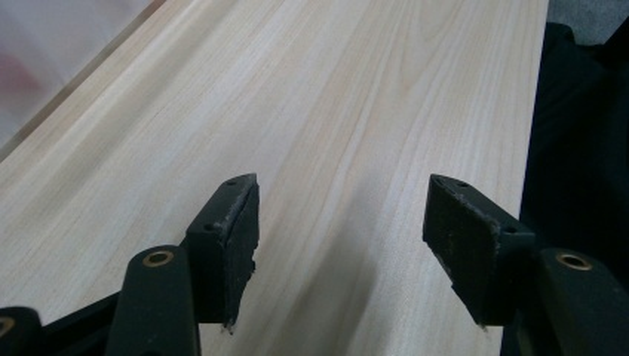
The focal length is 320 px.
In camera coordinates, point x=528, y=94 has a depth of 0.179 metres.
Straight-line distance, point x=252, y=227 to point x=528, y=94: 0.174 metres.
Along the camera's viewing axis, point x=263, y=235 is 0.126 metres out.
